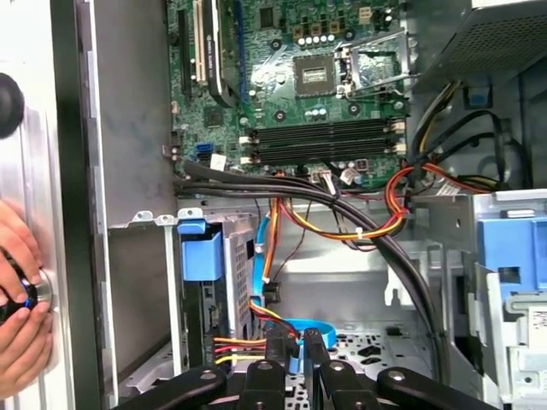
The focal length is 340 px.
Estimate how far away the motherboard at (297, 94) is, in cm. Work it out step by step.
Actual span ≈ 24.1 cm
Edge pixels: (171, 94), (402, 94)
Apparent span = 402 - 171 = 231 px
Distance = focal length * actual span / apparent span = 340 * 24.1 / 231 = 35.5 cm
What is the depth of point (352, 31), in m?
0.335
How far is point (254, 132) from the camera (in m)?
0.341
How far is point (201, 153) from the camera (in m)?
0.359
